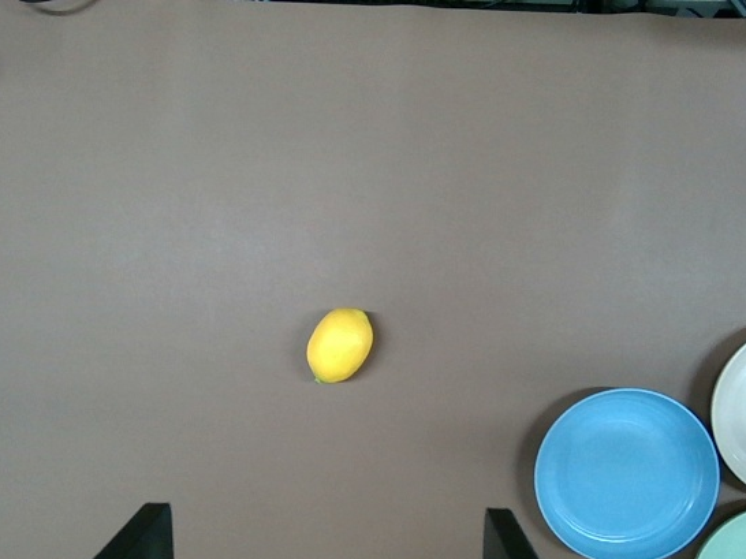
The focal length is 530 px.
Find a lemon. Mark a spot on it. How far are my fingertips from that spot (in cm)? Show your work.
Where the fingertips would meet: at (329, 534), depth ≈ 16.4 cm
Lemon: at (340, 341), depth ≈ 54.5 cm
Forward = object depth − fingertip depth = 54.5 − 16.4 = 38.1 cm
Right of the fingertips ≈ -1.2 cm
Down from the fingertips ≈ -5.5 cm
Straight-line distance = √(forward² + right² + down²) = √(38.1² + (-1.2)² + (-5.5)²) = 38.5 cm
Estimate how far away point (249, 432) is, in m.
0.61
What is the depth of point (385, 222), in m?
0.60
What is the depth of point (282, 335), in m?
0.61
